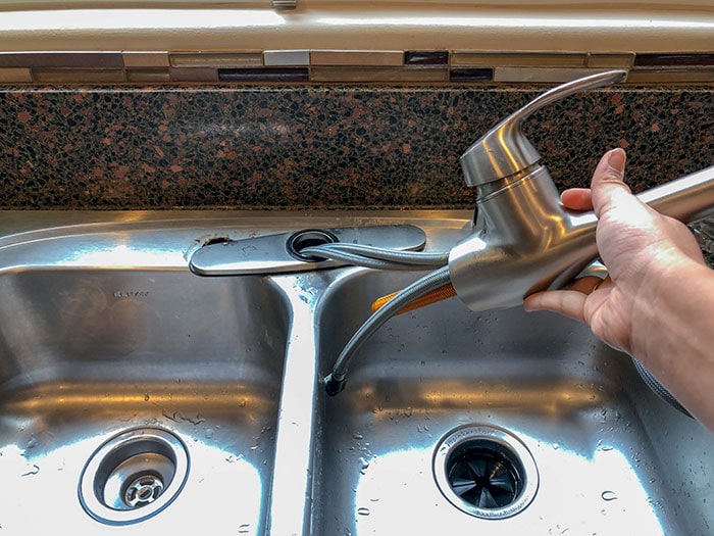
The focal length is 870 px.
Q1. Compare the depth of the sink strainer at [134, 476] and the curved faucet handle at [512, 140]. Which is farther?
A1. The sink strainer.

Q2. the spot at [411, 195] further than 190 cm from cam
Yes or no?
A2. No.

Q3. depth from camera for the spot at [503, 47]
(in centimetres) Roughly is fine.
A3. 79 cm.

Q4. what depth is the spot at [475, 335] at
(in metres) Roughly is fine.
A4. 0.87 m.

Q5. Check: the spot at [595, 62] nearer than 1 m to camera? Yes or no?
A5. Yes.

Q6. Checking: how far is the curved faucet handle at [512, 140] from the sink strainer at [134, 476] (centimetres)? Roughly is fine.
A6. 50 cm.

